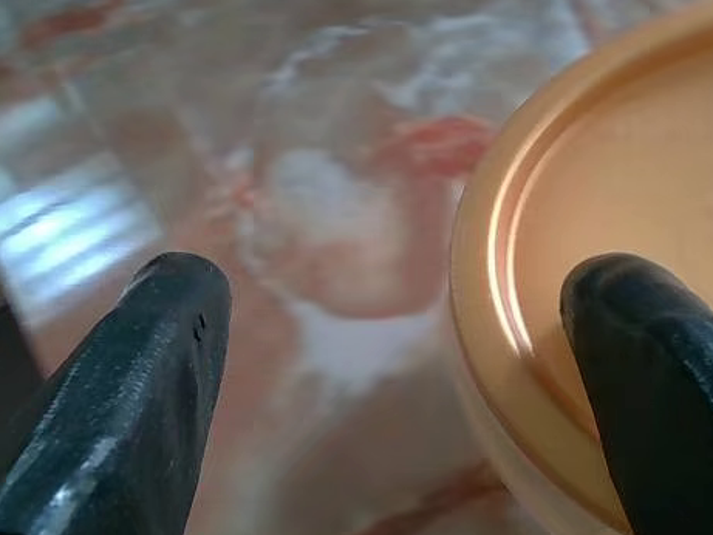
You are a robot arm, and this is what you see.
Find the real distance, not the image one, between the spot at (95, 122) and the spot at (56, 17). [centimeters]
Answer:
Around 13.9 centimeters.
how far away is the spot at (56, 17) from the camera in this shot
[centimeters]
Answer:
39.2 centimeters.
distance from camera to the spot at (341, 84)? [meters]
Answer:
Close to 0.288 meters.
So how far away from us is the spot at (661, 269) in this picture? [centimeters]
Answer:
About 9.0 centimeters from the camera.
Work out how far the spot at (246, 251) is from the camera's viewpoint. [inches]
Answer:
9.1 inches or so.
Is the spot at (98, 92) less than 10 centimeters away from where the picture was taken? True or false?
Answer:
false
